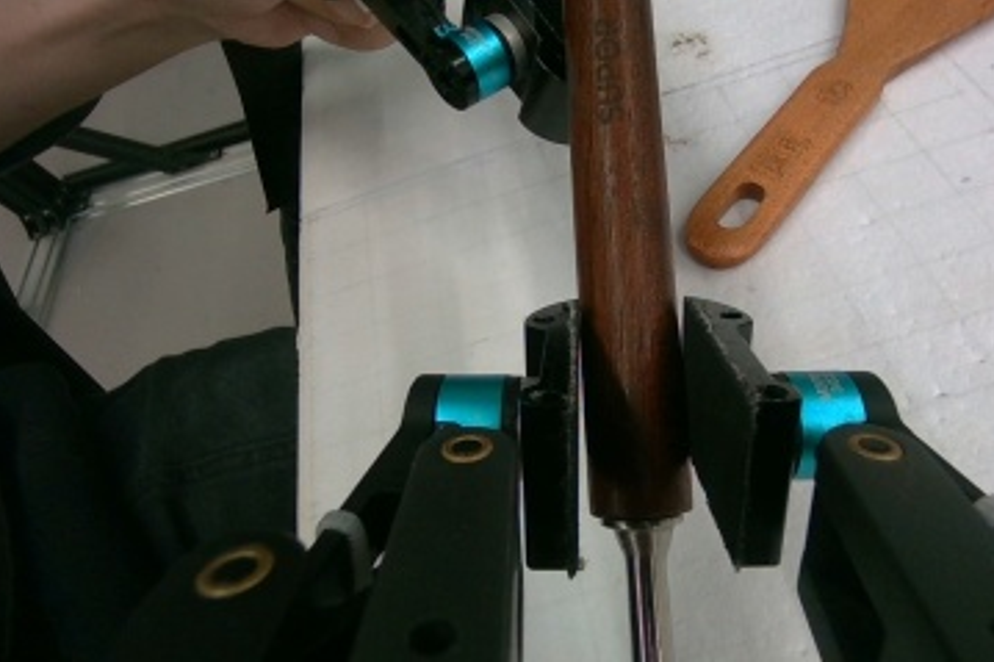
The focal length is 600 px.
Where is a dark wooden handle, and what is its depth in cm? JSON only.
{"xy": [632, 369], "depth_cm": 8.6}
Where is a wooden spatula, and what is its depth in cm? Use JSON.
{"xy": [898, 26], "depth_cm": 21.8}
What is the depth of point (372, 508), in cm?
6.6
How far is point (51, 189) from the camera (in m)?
1.319
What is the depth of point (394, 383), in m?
0.189
